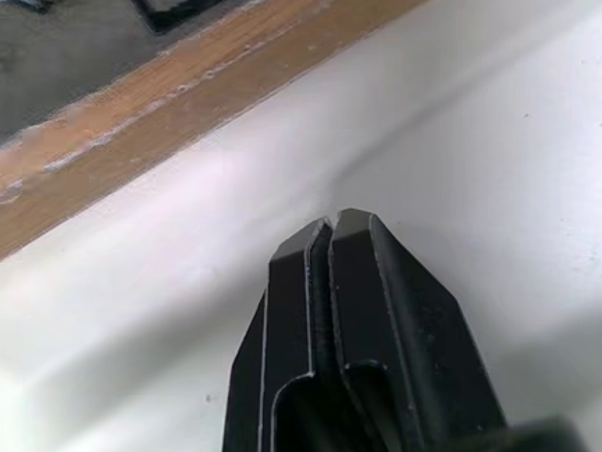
Question: Need depth of pixel (x=189, y=264) from the camera. (Unit: cm) Digits only.
Answer: 11.2

Question: Is pixel (x=196, y=113) in excess of 5.7 cm from the lens? Answer yes or no.
Answer: Yes

Question: is pixel (x=337, y=302) behind pixel (x=555, y=239) depth-wise
Answer yes or no.
Answer: No

Question: How far away from the viewer does pixel (x=478, y=198) sit, in cm? Digits only.
Answer: 10.6

Question: Depth reading at pixel (x=96, y=442), in cm? Digits only.
Answer: 10.9

Question: Based on this photo, what's the distance between pixel (x=478, y=198) and pixel (x=196, y=113), in cm? Digits only.
Answer: 5.5

Question: Depth reading at pixel (x=517, y=260), in cm? Digits only.
Answer: 10.2

